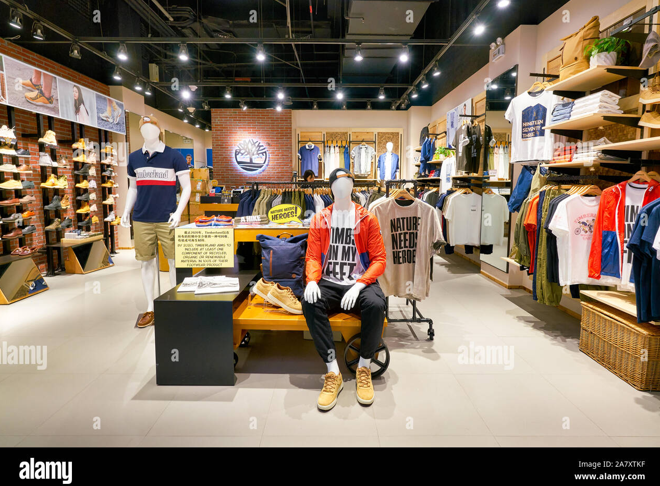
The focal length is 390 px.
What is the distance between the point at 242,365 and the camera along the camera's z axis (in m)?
3.06

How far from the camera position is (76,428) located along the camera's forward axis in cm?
222

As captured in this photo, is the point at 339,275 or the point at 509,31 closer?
the point at 339,275

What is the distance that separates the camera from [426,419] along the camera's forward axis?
2310 millimetres

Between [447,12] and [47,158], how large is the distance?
7.12 meters

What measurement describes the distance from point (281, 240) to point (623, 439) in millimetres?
2480

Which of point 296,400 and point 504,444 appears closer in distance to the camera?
point 504,444

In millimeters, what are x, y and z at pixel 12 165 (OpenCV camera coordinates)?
(-4348, -1060, 5424)

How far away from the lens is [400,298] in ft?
16.9

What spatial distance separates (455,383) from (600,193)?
2.16 meters

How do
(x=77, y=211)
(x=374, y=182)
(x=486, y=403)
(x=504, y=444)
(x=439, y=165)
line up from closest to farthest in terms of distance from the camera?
(x=504, y=444)
(x=486, y=403)
(x=374, y=182)
(x=77, y=211)
(x=439, y=165)

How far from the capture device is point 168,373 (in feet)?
8.94

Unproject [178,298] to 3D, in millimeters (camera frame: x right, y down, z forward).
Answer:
(-1048, 381, 2727)

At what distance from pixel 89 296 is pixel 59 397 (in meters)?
2.74

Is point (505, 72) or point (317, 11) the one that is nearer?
point (505, 72)

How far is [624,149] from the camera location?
3.06m

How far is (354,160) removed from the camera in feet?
33.4

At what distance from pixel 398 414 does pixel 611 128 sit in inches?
130

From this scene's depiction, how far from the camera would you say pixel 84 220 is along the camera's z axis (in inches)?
285

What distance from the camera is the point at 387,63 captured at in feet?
29.1

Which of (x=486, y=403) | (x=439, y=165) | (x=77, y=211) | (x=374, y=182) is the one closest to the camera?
(x=486, y=403)

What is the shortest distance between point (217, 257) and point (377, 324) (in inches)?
57.3

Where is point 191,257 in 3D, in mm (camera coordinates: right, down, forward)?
(-1130, 117, 3207)
